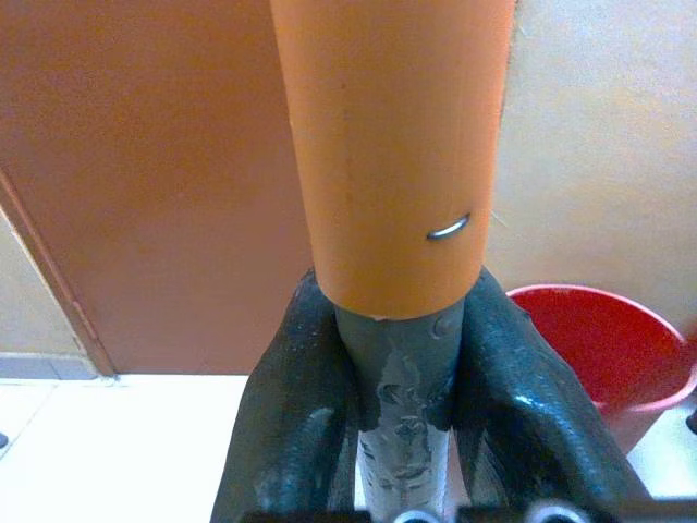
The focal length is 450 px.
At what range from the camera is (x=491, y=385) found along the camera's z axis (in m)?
0.060

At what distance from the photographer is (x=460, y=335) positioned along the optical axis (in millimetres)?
68

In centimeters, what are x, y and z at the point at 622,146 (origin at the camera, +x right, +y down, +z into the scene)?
(39.8, -17.3, 65.4)

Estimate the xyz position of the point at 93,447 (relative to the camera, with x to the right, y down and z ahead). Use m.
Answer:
(-0.523, 0.369, 0.883)

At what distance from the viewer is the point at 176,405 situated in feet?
3.078

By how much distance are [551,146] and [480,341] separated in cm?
68.2

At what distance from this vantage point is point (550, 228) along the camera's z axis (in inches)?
29.05

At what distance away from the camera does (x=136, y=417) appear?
923mm

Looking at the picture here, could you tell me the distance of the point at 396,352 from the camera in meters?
0.064

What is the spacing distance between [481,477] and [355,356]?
2.5 centimetres

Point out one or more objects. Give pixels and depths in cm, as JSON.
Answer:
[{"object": "orange grip", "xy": [392, 153], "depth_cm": 5.7}]

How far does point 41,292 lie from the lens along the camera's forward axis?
2.992 feet

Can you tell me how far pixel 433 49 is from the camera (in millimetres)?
51

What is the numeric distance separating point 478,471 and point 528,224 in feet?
2.399

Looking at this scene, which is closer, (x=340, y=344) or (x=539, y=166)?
(x=340, y=344)

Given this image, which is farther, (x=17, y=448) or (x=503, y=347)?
(x=17, y=448)

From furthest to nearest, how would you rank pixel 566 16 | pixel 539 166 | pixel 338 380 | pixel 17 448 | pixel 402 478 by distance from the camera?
1. pixel 17 448
2. pixel 539 166
3. pixel 566 16
4. pixel 402 478
5. pixel 338 380

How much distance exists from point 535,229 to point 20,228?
0.953 meters
